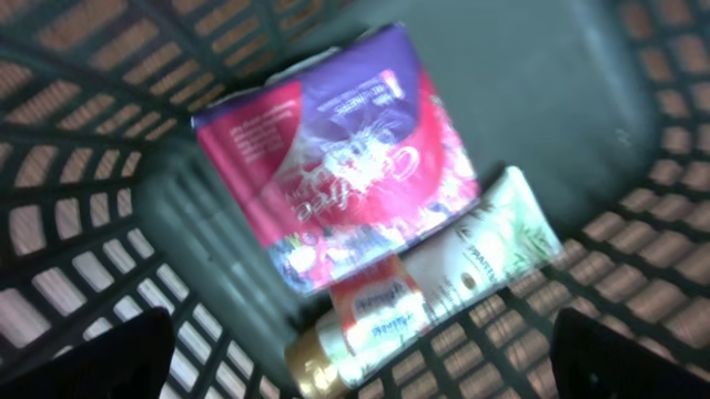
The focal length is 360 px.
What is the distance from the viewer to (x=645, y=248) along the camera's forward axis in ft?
0.763

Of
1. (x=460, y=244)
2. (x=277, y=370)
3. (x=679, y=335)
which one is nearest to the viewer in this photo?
(x=679, y=335)

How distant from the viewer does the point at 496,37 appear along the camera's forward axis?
0.264 metres

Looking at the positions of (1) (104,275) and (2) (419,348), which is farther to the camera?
(2) (419,348)

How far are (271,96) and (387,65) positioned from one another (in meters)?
0.066

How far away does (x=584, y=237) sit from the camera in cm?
27.1

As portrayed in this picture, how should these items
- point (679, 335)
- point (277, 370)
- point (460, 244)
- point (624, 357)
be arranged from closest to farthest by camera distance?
point (624, 357) → point (679, 335) → point (460, 244) → point (277, 370)

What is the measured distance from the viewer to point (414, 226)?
0.217m

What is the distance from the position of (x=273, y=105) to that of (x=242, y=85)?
5.7 centimetres

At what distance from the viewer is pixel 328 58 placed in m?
0.199

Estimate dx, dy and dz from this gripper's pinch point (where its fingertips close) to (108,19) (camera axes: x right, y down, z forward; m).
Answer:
(-0.078, -0.092, 0.019)

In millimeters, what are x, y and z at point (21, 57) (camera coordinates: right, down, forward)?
(-102, -44, 109)

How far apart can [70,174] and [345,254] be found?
0.488 feet

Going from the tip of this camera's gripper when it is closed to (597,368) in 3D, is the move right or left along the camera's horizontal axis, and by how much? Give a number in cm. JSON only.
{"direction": "right", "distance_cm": 5.1}

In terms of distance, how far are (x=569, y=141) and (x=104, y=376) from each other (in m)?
0.316

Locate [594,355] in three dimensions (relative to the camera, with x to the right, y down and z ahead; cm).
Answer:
(5.0, 3.2, 7.4)

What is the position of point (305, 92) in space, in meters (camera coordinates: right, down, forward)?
(-0.027, -0.059, 0.196)

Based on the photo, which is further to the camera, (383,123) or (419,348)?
(419,348)

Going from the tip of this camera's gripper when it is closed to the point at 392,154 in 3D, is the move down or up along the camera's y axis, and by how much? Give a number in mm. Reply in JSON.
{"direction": "up", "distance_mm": 60}

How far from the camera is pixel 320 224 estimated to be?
206mm

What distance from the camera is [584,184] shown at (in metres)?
0.289

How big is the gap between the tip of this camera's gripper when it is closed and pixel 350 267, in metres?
0.120

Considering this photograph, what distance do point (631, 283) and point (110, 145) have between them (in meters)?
0.315

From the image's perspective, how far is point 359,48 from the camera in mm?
198

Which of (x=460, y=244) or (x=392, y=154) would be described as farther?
(x=460, y=244)

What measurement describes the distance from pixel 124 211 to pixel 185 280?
6.1 cm

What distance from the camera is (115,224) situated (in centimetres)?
21.7
